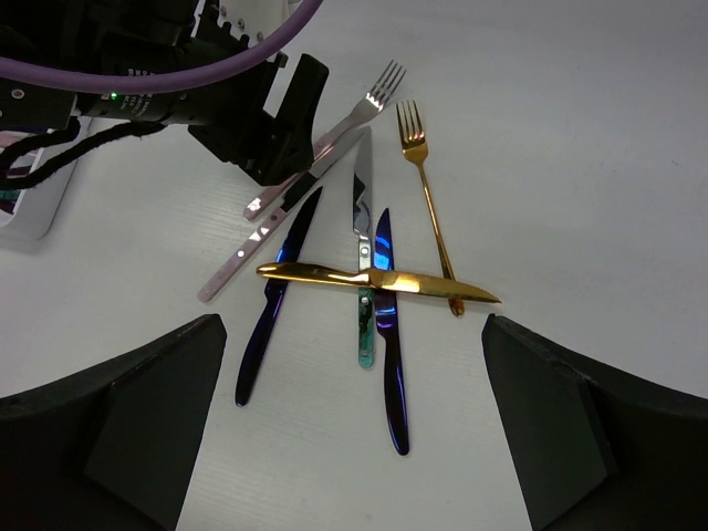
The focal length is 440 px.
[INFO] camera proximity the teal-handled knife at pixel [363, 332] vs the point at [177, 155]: teal-handled knife at pixel [363, 332]
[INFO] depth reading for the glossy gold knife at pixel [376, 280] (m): 0.384
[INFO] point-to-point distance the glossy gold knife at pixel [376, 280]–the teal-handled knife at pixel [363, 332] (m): 0.047
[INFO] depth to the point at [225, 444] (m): 0.370
